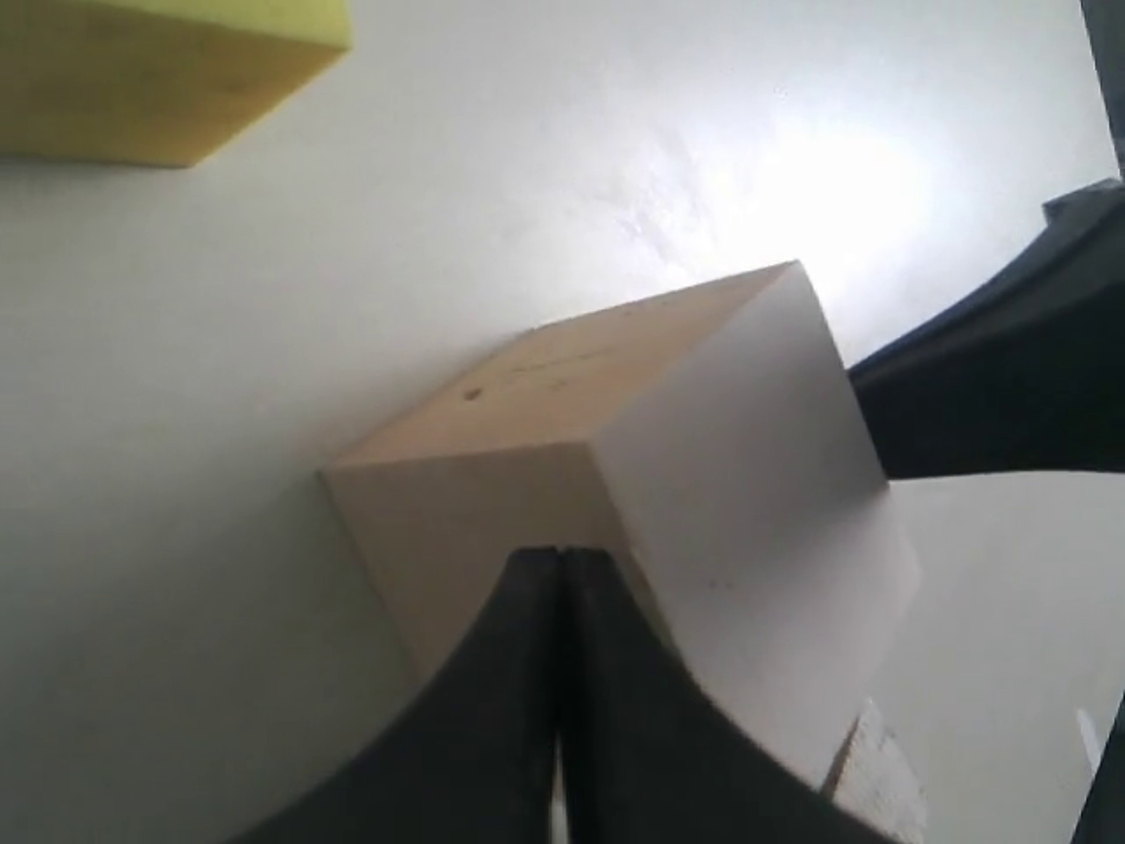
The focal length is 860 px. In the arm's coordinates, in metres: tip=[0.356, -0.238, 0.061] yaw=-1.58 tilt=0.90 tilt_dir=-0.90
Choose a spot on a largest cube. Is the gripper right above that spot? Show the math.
Largest cube: pixel (681, 431)
Spot straight below the gripper: (290, 584)
Offset right in the image ≈ 0.018 m
Offset up in the image ≈ 0.026 m
Image right, in the arm's axes = (cos(yaw), sin(yaw)) = (cos(-1.58), sin(-1.58)) = (-0.009, -1.000)
Image up, in the arm's axes = (-sin(yaw), cos(yaw)) = (1.000, -0.009)
Move = offset right × image right + offset up × image up = 0.018 × (-0.009, -1.000) + 0.026 × (1.000, -0.009) = (0.026, -0.018) m
Goal = tip + move = (0.356, -0.238) + (0.026, -0.018) = (0.382, -0.256) m
Distance to move = √(0.026² + (-0.018)²) = 0.032 m
Lined up (within 0.02 m)? 0.032 ≥ 0.02, so no
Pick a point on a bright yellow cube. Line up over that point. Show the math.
Bright yellow cube: pixel (108, 80)
Spot straight below the gripper: (290, 584)
Offset right in the image ≈ -0.053 m
Offset up in the image ≈ 0.076 m
Image right, in the arm's axes = (cos(yaw), sin(yaw)) = (cos(-1.58), sin(-1.58)) = (-0.009, -1.000)
Image up, in the arm's axes = (-sin(yaw), cos(yaw)) = (1.000, -0.009)
Move = offset right × image right + offset up × image up = -0.053 × (-0.009, -1.000) + 0.076 × (1.000, -0.009) = (0.076, 0.052) m
Goal = tip + move = (0.356, -0.238) + (0.076, 0.052) = (0.432, -0.186) m
Distance to move = √(0.076² + 0.052²) = 0.092 m
Already lined up (within 0.02 m)? 0.092 ≥ 0.02, so no
